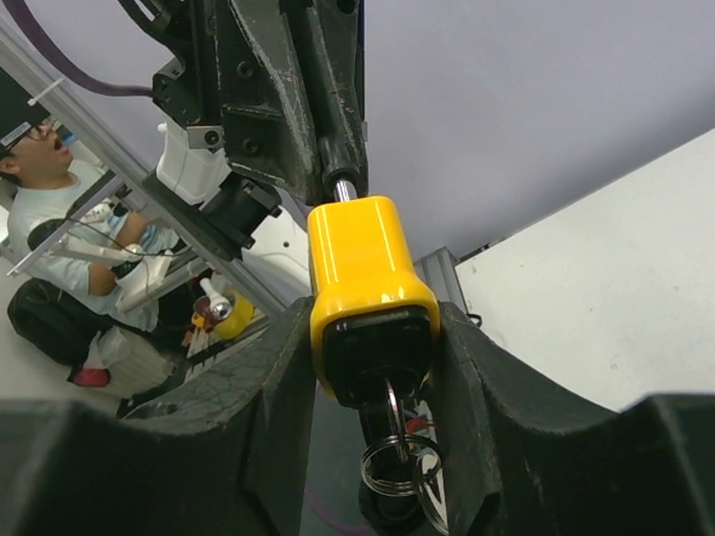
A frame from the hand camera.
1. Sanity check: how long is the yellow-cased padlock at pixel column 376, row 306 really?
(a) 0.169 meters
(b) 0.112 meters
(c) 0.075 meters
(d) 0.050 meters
(d) 0.050 meters
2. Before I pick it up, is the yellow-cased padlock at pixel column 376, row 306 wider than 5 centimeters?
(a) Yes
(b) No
(b) No
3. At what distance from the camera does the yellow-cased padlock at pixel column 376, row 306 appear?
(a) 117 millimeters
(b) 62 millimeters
(a) 117 millimeters
